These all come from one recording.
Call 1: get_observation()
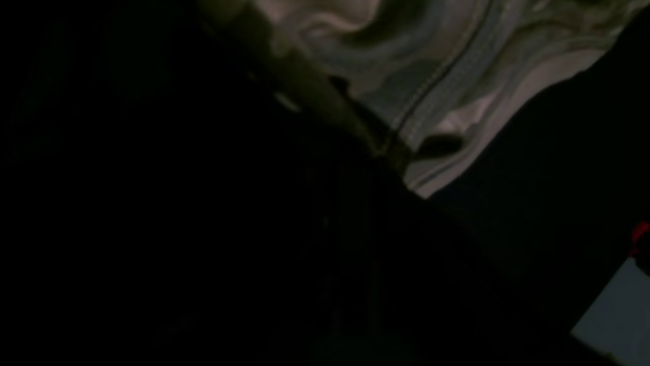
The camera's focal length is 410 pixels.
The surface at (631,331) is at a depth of 141 centimetres.
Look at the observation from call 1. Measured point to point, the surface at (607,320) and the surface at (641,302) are 14 centimetres apart.
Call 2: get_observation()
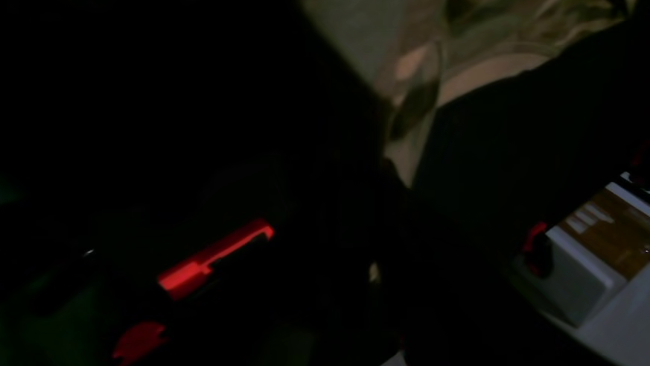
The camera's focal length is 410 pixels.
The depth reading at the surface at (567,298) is 169 centimetres.
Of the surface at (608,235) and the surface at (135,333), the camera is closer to the surface at (135,333).
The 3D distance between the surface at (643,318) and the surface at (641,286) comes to 16 centimetres.
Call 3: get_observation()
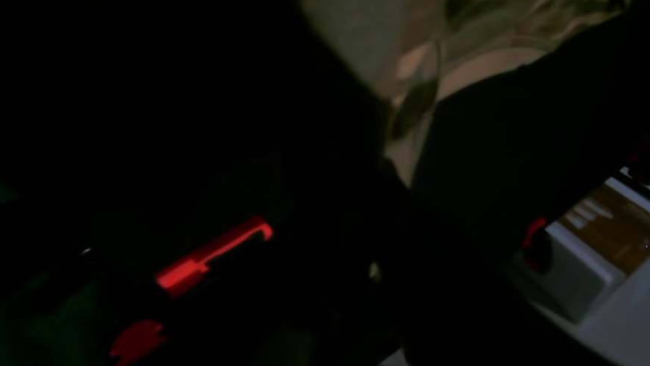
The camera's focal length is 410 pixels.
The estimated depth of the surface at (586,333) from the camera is 159 centimetres.
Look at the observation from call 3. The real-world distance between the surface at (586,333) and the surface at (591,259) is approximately 33 centimetres.
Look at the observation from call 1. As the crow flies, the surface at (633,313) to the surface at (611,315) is 8 centimetres.
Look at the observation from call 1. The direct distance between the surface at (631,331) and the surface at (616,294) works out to 16 centimetres.
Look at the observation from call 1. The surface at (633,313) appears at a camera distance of 145 centimetres.
